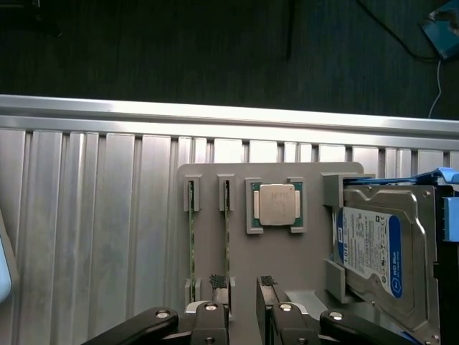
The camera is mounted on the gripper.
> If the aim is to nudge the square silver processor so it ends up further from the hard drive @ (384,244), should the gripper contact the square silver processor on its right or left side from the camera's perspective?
Right
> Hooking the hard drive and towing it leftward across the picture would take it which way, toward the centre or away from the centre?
Toward the centre
